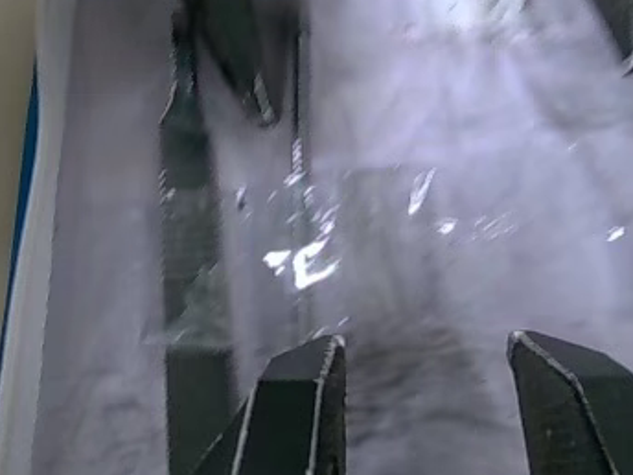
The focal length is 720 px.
distance from camera to the point at <175, 334>	0.119 m
the point at <495, 247> observed depth	0.123 m
the point at <118, 407> camera distance	0.113 m
camera range to the point at <600, 67>	0.142 m
distance the point at <118, 407> to the point at <578, 124>	0.096 m
depth to the point at <431, 98>	0.140 m
